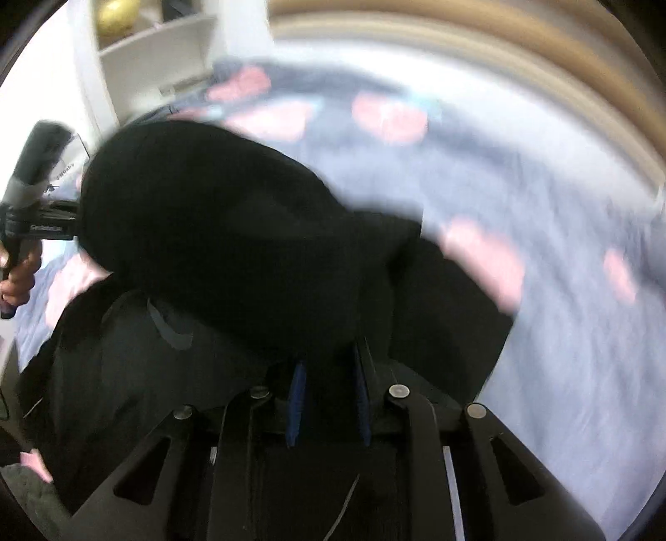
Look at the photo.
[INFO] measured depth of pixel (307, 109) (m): 0.588
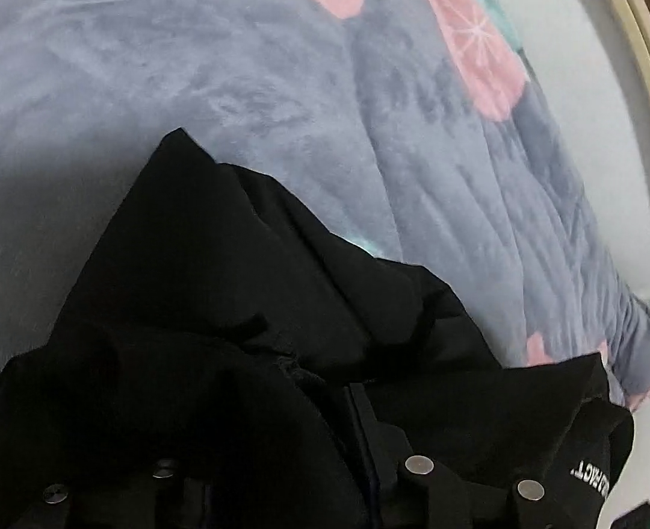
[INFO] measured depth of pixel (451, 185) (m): 0.258
